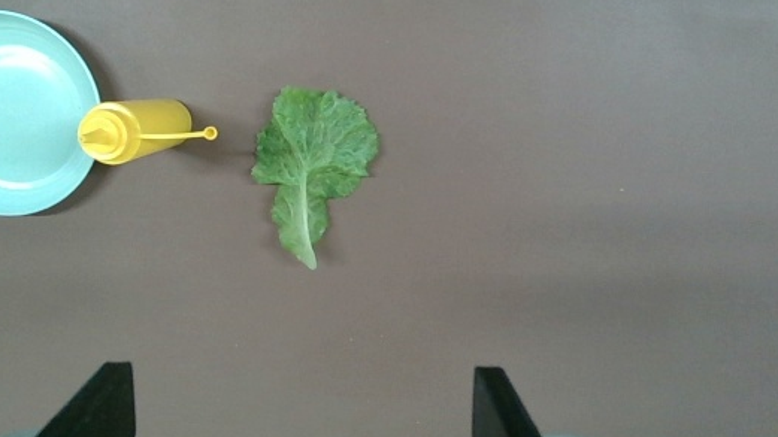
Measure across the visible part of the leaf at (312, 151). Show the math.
Actual size ≈ 14.0 cm
Opposite edges: (274, 220), (343, 97)
Size in the image = √((343 − 274)² + (220 − 97)²) = 141 px
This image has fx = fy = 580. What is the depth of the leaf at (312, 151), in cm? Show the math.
Distance from the camera = focal length × actual size ÷ size in the image = 580 × 14.0 ÷ 141 = 57.6 cm
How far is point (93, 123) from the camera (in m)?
0.43
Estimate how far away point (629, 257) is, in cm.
58.5
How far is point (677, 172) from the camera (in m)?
0.57
